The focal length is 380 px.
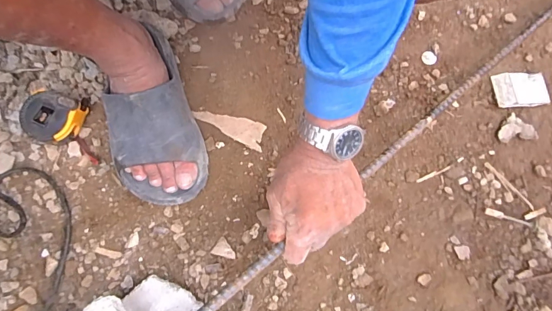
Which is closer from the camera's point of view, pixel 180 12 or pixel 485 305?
pixel 485 305

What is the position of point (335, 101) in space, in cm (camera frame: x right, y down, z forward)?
(5.2, -4.8, 33.6)

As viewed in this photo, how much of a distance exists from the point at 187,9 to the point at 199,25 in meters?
0.029

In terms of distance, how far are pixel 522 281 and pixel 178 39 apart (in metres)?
0.569

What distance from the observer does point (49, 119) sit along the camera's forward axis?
0.494 m

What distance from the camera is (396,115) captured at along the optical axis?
0.542 metres

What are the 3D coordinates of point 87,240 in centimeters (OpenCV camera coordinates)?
(-24.6, 11.0, 48.5)

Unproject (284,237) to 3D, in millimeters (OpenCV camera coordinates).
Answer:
(8, 83, 378)

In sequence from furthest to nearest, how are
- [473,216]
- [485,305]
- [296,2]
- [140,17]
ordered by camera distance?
1. [296,2]
2. [140,17]
3. [473,216]
4. [485,305]

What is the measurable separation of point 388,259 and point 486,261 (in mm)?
117

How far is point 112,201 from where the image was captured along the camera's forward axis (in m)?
0.503

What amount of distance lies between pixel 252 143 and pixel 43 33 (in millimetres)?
275

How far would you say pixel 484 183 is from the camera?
19.60 inches

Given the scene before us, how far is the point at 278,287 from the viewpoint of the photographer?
0.453 metres

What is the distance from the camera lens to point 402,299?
439 millimetres

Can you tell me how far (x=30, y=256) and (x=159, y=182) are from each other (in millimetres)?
192

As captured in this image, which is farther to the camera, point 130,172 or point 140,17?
point 140,17

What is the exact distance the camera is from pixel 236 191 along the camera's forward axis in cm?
50.7

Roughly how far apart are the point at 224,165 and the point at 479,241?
0.340 metres

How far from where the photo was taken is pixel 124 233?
1.593ft

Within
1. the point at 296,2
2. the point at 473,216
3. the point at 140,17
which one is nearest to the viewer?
the point at 473,216

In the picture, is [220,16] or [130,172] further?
[220,16]

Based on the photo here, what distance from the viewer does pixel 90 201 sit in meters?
0.503
